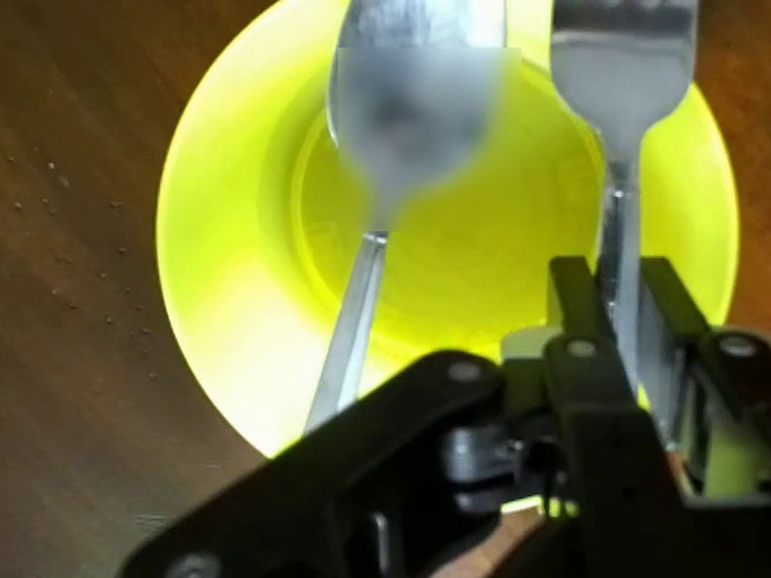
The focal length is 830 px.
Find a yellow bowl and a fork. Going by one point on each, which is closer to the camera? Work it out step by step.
Yellow bowl: at (259, 207), depth ≈ 20.8 cm
Fork: at (621, 47), depth ≈ 16.2 cm
Comparison: 16.2 < 20.8
Closer: fork
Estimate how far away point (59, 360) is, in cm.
22.7
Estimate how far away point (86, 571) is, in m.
0.242
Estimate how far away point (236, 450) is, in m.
0.234
